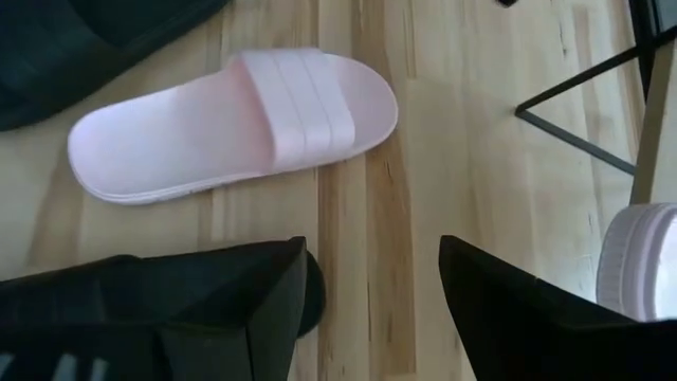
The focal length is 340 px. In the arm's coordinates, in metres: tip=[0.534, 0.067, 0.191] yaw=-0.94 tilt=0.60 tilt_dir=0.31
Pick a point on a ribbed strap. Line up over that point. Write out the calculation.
Ribbed strap: at (57, 58)
Going straight down, the gripper lands at: (312, 258)
Offset right in the image ≈ -0.181 m
Offset up in the image ≈ 0.131 m
Image right, in the arm's axes = (cos(yaw), sin(yaw)) = (cos(-0.94), sin(-0.94)) = (0.590, -0.808)
Image up, in the arm's axes = (-sin(yaw), cos(yaw)) = (0.808, 0.590)
Move = offset right × image right + offset up × image up = -0.181 × (0.590, -0.808) + 0.131 × (0.808, 0.590) = (-0.001, 0.224) m
Goal = tip + move = (0.534, 0.067) + (-0.001, 0.224) = (0.533, 0.291) m
Distance to move = √((-0.001)² + 0.224²) = 0.224 m
Lined up already (within 0.02 m)? 0.224 ≥ 0.02, so no
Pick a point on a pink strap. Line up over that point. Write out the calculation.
Pink strap: at (292, 74)
Going straight down, the gripper lands at: (312, 258)
Offset right in the image ≈ -0.023 m
Offset up in the image ≈ 0.136 m
Image right, in the arm's axes = (cos(yaw), sin(yaw)) = (cos(-0.94), sin(-0.94)) = (0.590, -0.808)
Image up, in the arm's axes = (-sin(yaw), cos(yaw)) = (0.808, 0.590)
Move = offset right × image right + offset up × image up = -0.023 × (0.590, -0.808) + 0.136 × (0.808, 0.590) = (0.096, 0.099) m
Goal = tip + move = (0.534, 0.067) + (0.096, 0.099) = (0.630, 0.166) m
Distance to move = √(0.096² + 0.099²) = 0.138 m
Lined up already (within 0.02 m)? 0.138 ≥ 0.02, so no
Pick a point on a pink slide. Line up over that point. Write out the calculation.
Pink slide: at (292, 110)
Going straight down, the gripper lands at: (312, 258)
Offset right in the image ≈ -0.022 m
Offset up in the image ≈ 0.105 m
Image right, in the arm's axes = (cos(yaw), sin(yaw)) = (cos(-0.94), sin(-0.94)) = (0.590, -0.808)
Image up, in the arm's axes = (-sin(yaw), cos(yaw)) = (0.808, 0.590)
Move = offset right × image right + offset up × image up = -0.022 × (0.590, -0.808) + 0.105 × (0.808, 0.590) = (0.072, 0.080) m
Goal = tip + move = (0.534, 0.067) + (0.072, 0.080) = (0.606, 0.147) m
Distance to move = √(0.072² + 0.080²) = 0.108 m
Lined up already (within 0.02 m)? 0.108 ≥ 0.02, so no
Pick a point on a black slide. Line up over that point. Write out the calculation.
Black slide: at (74, 41)
Going straight down, the gripper lands at: (312, 258)
Offset right in the image ≈ -0.169 m
Offset up in the image ≈ 0.141 m
Image right, in the arm's axes = (cos(yaw), sin(yaw)) = (cos(-0.94), sin(-0.94)) = (0.590, -0.808)
Image up, in the arm's axes = (-sin(yaw), cos(yaw)) = (0.808, 0.590)
Move = offset right × image right + offset up × image up = -0.169 × (0.590, -0.808) + 0.141 × (0.808, 0.590) = (0.014, 0.220) m
Goal = tip + move = (0.534, 0.067) + (0.014, 0.220) = (0.548, 0.287) m
Distance to move = √(0.014² + 0.220²) = 0.220 m
Lined up already (within 0.02 m)? 0.220 ≥ 0.02, so no
